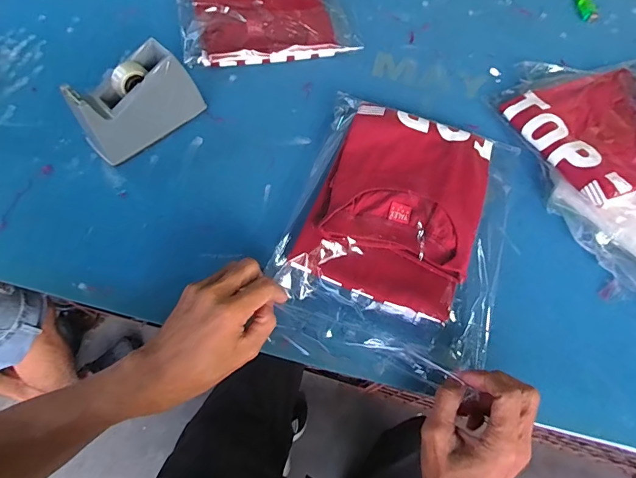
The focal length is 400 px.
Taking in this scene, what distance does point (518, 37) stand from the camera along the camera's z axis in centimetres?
63.7

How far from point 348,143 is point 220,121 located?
17.2 centimetres

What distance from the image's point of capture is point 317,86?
1.821 ft

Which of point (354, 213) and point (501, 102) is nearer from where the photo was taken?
point (354, 213)

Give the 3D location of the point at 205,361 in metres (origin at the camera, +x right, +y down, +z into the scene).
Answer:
(-0.096, 0.104, 0.338)

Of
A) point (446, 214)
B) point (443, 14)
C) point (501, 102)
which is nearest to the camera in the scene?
point (446, 214)

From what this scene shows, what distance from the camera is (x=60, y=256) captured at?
424 mm

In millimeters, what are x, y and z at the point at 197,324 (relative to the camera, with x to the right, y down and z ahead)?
(-100, 71, 331)

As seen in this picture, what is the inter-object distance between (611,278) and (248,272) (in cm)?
40.8

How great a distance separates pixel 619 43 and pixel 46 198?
34.32 inches

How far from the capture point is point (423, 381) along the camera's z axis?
395mm

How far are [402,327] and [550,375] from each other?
0.155 m

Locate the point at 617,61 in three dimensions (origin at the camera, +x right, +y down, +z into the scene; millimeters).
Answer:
(474, -281, 629)

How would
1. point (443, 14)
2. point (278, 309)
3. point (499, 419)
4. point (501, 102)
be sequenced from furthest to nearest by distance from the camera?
point (443, 14)
point (501, 102)
point (278, 309)
point (499, 419)

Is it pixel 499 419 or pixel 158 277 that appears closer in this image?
pixel 499 419

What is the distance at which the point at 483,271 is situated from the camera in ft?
1.387

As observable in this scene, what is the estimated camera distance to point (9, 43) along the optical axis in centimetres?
55.8

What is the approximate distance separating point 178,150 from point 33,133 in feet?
0.599

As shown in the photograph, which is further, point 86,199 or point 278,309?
point 86,199

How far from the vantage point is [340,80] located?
1.847ft

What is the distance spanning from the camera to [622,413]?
393 mm

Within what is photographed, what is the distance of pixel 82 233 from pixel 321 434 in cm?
95.9

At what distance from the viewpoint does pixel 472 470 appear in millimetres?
319
